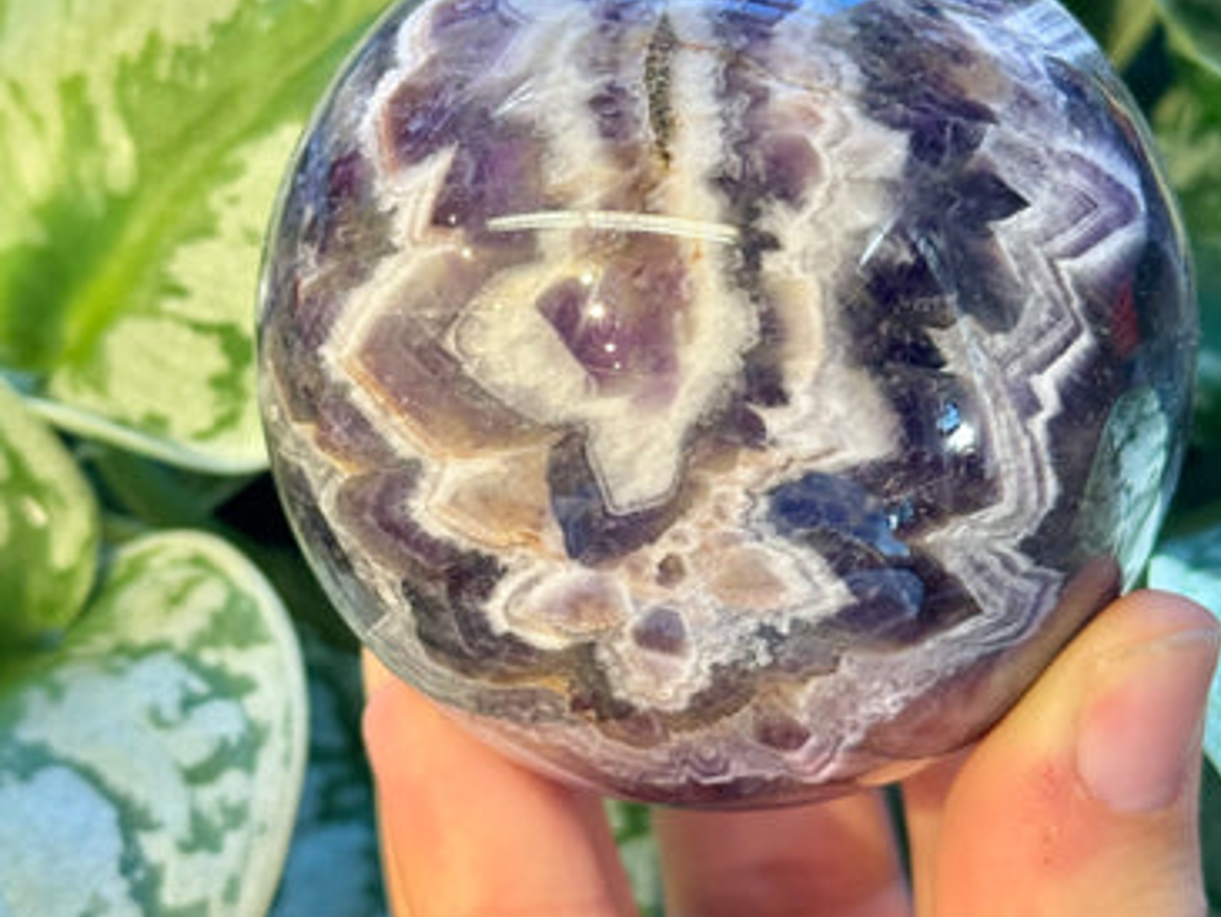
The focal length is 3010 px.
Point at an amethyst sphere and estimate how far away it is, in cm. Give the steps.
Position in the image: (724, 339)
Endpoints: (389, 660), (1065, 18)
Size in the image = sqrt((1065 - 389)^2 + (660 - 18)^2) = 932 px
Real size ≈ 6.7 cm
Distance from the camera = focal length * real size / size in the image = 3010 * 6.7 / 932 = 21.6 cm
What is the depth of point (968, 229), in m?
0.215
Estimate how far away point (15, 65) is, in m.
0.301
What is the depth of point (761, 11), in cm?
21.9
